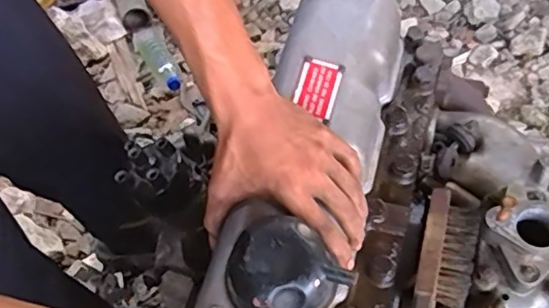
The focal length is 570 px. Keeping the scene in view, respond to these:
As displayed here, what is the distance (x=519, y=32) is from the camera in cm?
131.6

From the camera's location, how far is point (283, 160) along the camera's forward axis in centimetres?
44.1

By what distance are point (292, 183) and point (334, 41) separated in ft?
0.543

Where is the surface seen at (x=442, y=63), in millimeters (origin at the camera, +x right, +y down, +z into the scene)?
(179, -95, 605)

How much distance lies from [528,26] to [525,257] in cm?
101.9

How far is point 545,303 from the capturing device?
1.551 feet

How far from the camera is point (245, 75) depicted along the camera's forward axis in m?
0.442

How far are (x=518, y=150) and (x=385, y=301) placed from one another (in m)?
0.209

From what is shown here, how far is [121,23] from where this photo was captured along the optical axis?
1431mm

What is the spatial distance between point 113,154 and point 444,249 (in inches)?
18.62

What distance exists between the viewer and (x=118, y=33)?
1429 mm

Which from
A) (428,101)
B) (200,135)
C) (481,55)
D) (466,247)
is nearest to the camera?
(466,247)

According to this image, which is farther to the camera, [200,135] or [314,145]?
[200,135]

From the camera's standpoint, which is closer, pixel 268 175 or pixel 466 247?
pixel 268 175

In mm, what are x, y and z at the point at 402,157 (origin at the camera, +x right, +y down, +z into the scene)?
(126, 4, 550)

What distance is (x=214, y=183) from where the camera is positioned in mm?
459

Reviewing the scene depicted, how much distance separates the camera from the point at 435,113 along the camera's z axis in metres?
0.605

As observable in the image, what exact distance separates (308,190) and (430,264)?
0.468 ft

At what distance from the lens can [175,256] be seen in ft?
2.687

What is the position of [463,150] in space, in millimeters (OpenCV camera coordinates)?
(189, -3, 562)

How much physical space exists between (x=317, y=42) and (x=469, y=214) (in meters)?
0.213

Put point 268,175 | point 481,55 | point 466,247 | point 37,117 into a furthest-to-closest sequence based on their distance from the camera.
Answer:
point 481,55, point 37,117, point 466,247, point 268,175
